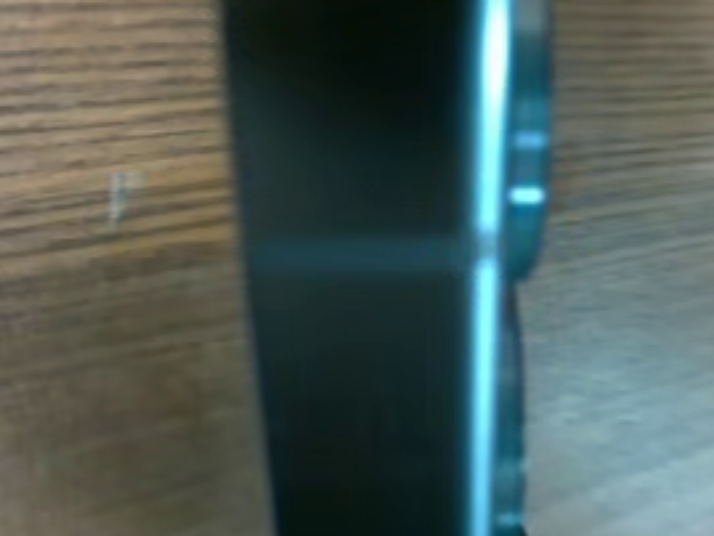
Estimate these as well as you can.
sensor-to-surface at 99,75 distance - 123 millimetres
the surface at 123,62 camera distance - 123 millimetres
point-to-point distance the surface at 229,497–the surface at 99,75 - 79 millimetres
